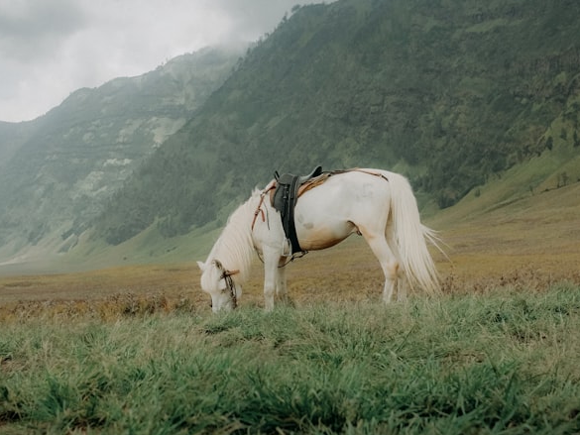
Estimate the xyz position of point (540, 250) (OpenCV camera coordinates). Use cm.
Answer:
(1832, 250, 4268)

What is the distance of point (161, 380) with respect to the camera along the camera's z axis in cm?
364

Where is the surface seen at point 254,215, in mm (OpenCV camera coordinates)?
(-760, -26, 11382)

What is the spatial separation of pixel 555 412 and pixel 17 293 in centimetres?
4352

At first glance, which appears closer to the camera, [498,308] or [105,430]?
[105,430]

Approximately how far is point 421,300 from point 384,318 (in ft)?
8.09

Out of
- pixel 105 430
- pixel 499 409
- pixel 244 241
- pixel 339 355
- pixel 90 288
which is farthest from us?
pixel 90 288

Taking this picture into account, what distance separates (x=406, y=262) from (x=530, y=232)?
203ft

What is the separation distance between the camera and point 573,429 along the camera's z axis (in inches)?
120

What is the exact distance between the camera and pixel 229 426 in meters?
2.95

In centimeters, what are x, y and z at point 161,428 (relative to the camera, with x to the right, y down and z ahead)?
(-65, 107, 269)

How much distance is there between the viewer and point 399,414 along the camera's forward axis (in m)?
3.02

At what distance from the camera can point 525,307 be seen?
7.85 metres

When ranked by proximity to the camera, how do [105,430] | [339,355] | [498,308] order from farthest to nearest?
[498,308] → [339,355] → [105,430]

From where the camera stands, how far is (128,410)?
2.87 meters

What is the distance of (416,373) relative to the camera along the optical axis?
394cm

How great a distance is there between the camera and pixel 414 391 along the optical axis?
3.42 metres

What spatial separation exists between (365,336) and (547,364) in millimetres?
1668

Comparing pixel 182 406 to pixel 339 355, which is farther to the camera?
pixel 339 355

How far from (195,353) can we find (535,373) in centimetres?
249

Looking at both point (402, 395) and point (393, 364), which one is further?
point (393, 364)

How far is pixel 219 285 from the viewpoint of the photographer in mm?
11171

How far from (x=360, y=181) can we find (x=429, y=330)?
5705 mm
